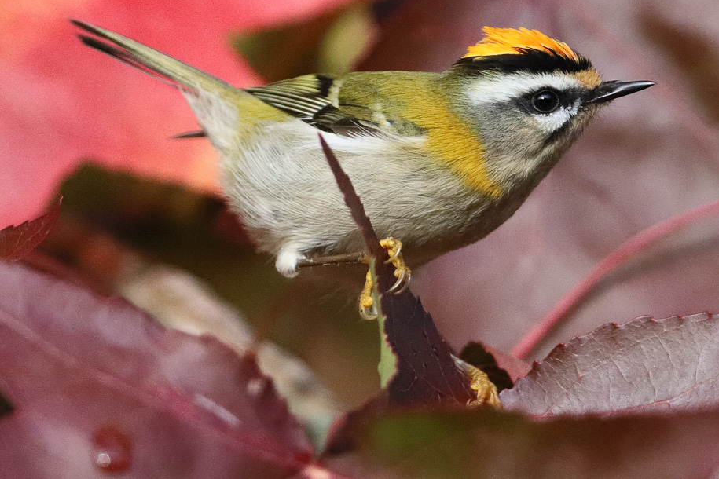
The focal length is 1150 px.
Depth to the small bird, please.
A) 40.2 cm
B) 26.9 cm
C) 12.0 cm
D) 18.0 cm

D

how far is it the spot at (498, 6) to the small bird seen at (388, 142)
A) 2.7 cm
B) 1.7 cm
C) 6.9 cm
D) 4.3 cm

D

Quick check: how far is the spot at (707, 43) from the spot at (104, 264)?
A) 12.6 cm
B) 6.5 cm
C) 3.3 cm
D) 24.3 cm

A

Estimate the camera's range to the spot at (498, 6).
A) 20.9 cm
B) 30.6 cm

A

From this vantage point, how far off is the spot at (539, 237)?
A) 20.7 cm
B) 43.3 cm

A

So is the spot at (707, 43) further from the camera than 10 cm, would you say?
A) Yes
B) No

A

